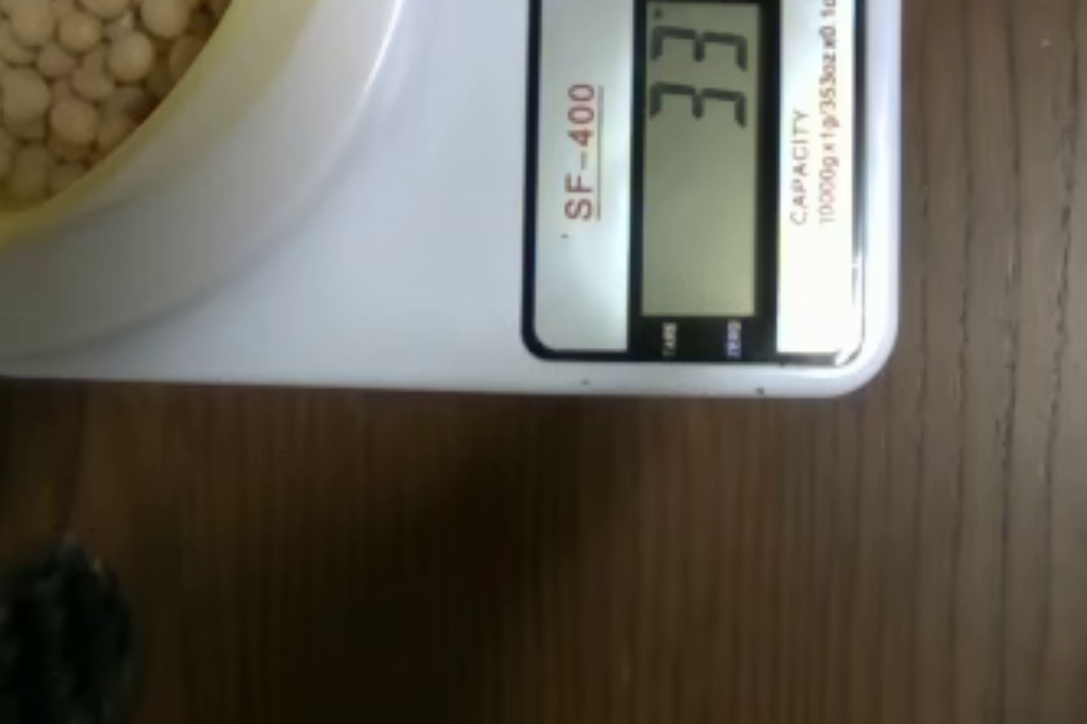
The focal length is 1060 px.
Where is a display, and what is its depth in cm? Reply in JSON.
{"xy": [700, 34], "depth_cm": 17.6}
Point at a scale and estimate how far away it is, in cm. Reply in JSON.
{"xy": [556, 171], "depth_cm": 17.4}
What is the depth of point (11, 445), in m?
0.198
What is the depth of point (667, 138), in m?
0.175
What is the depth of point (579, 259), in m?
0.174
